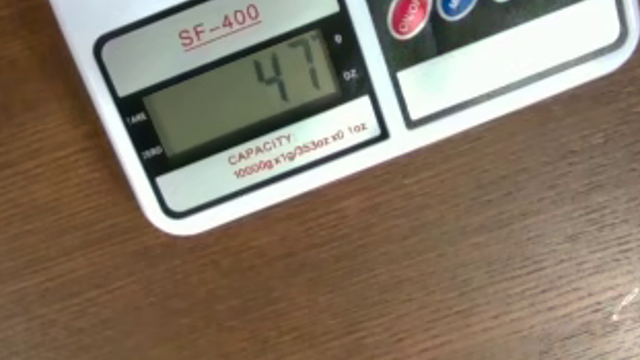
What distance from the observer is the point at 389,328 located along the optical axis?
222mm

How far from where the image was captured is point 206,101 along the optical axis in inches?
7.21

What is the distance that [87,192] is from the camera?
0.201 m

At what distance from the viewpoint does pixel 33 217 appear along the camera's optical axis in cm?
20.0

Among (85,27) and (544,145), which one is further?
(544,145)

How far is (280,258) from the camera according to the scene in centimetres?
21.3

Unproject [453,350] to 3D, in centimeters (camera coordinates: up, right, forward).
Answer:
(-5.6, 4.3, 22.6)

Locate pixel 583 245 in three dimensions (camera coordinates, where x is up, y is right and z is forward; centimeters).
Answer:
(-2.1, 8.4, 22.7)

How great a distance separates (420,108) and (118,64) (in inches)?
3.38

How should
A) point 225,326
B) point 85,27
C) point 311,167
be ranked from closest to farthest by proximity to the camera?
point 85,27, point 311,167, point 225,326

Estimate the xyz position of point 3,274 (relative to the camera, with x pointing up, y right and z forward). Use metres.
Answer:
(-0.030, -0.100, 0.202)

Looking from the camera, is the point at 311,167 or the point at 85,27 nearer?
the point at 85,27

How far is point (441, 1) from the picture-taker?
0.188m

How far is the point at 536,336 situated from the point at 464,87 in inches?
3.54

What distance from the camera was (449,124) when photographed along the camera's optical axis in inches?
7.82

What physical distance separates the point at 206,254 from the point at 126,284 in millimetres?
27

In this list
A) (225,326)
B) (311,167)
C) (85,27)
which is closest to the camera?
(85,27)

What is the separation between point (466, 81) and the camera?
0.195 meters

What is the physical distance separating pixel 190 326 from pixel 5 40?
106 mm

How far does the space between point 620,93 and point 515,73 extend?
4.5cm

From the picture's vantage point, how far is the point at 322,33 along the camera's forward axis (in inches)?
7.24

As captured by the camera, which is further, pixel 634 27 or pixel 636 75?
pixel 636 75

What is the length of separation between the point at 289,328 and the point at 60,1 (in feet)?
0.399
